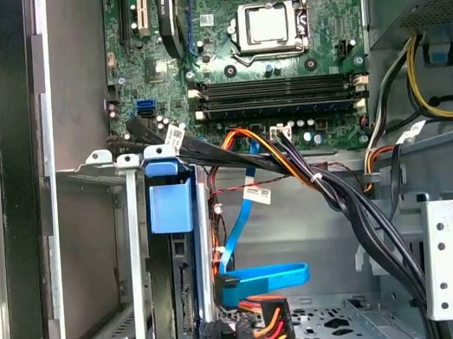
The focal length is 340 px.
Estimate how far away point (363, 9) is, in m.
0.317
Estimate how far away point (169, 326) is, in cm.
19.2
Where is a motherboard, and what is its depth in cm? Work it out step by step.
Pixel: (205, 62)
Endpoints: (106, 70), (365, 70)
Apparent size = 365 − 106 = 259 px
Real size ≈ 24.3 cm
Distance = focal length × real size / apparent size = 340 × 24.3 / 259 = 31.9 cm
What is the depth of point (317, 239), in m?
0.336
